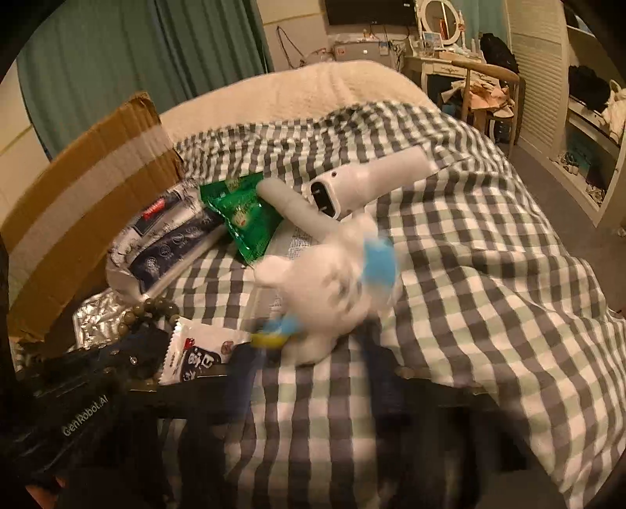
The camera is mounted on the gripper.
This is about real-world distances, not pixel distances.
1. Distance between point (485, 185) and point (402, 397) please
7.3 inches
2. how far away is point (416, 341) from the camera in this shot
4.1 inches
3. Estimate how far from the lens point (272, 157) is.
10.6 inches
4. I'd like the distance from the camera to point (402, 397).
2.7 inches
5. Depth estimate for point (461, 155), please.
7.2 inches
